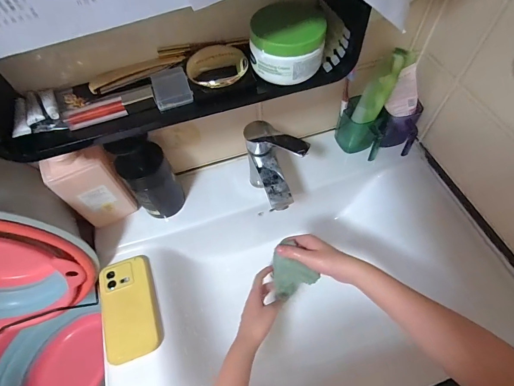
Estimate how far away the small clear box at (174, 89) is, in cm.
38.7
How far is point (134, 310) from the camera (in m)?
0.52
